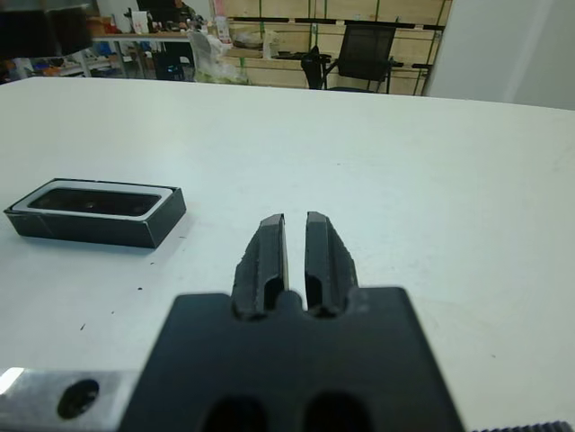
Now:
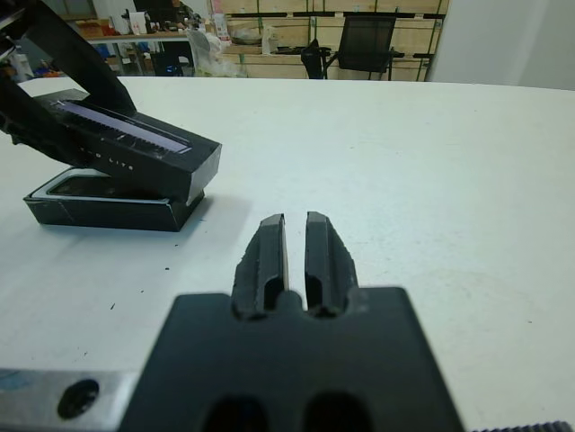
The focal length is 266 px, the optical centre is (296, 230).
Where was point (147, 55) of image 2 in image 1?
[149, 54]
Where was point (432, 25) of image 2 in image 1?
[431, 36]
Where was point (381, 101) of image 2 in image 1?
[374, 114]
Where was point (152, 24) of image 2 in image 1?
[154, 24]
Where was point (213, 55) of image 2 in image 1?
[214, 57]
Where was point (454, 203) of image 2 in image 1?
[434, 226]
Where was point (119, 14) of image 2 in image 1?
[121, 13]
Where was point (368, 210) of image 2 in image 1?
[349, 231]
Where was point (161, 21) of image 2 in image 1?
[163, 21]
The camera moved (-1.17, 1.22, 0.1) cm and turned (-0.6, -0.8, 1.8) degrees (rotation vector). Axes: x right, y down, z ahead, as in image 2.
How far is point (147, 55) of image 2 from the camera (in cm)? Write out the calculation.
Match in image 1: (149, 54)
Lens distortion: small
Corrected for the turn = (149, 54) rotated by (0.6, 0.8, -1.8) degrees = (147, 56)
Parallax in y = 56 − 55 = 1 px, too small to triangulate
Estimated depth ≈ 319.6 cm
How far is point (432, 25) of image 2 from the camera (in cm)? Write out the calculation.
Match in image 1: (431, 36)
Lens distortion: small
Corrected for the turn = (431, 36) rotated by (0.6, 0.8, -1.8) degrees = (430, 26)
Parallax in x = 430 − 432 = -2 px, too small to triangulate
Estimated depth ≈ 205.3 cm
